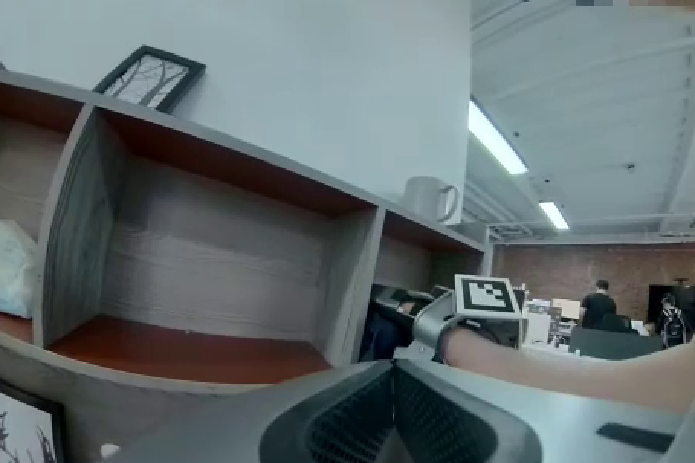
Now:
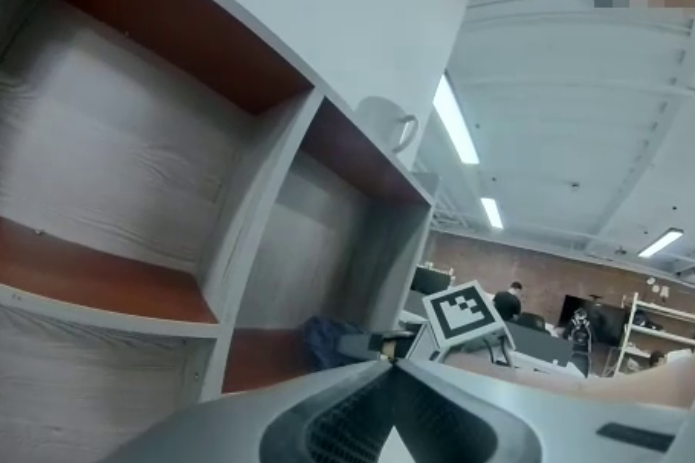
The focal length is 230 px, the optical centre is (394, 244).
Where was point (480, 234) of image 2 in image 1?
[547, 239]
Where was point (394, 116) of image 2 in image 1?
[437, 189]
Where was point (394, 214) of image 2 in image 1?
[455, 262]
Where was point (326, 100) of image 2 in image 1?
[388, 211]
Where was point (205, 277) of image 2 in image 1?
[325, 342]
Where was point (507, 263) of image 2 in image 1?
[583, 263]
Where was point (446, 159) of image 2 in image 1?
[495, 174]
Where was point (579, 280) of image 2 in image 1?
[660, 265]
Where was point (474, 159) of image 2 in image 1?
[522, 168]
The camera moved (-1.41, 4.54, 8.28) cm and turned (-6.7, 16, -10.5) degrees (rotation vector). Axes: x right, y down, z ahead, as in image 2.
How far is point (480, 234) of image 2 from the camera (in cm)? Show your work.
Same point in image 1: (547, 239)
Lens distortion: too large to triangulate
Depth: about 526.0 cm
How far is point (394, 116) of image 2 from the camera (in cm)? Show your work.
Same point in image 1: (437, 189)
Lens distortion: too large to triangulate
Depth: about 30.6 cm
